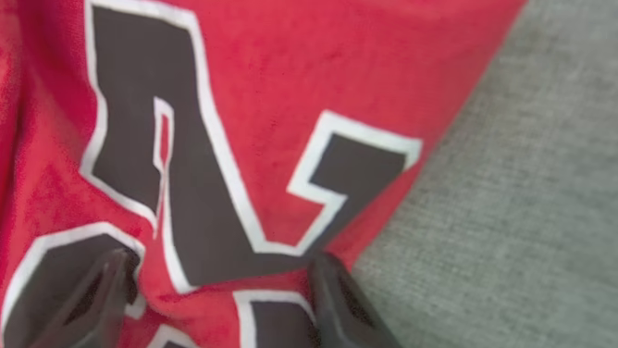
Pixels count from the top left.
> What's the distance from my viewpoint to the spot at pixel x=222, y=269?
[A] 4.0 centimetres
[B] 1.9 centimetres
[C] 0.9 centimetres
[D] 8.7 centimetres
D
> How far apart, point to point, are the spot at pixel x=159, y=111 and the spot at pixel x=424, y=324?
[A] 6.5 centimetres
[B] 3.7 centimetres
A
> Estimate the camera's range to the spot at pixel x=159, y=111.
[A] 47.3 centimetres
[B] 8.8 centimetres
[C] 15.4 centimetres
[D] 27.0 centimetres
B
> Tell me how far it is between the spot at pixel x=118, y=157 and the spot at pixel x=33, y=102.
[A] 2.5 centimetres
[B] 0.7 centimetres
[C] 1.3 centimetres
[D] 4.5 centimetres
A
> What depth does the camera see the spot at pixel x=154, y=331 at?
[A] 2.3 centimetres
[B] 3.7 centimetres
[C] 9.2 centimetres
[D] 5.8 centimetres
C
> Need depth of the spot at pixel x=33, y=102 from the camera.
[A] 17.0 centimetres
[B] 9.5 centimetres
B
